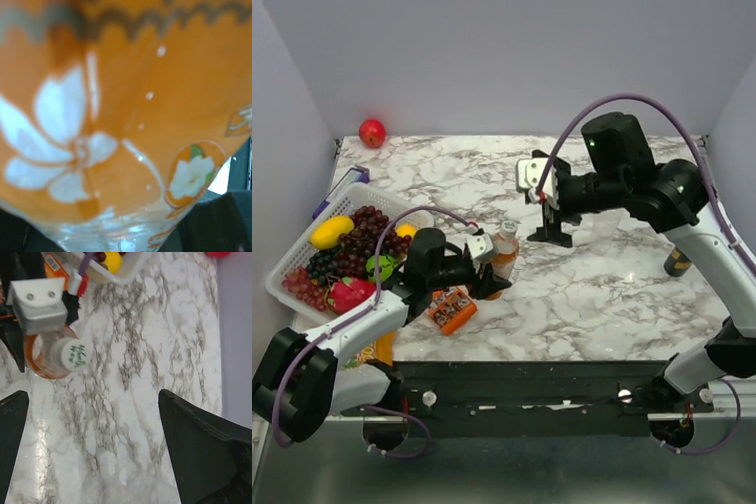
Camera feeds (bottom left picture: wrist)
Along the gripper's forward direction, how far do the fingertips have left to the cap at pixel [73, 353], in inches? roughly 2 in
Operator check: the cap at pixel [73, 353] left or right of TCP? left
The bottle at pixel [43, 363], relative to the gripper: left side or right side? left
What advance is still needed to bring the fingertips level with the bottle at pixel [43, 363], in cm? roughly 7 cm
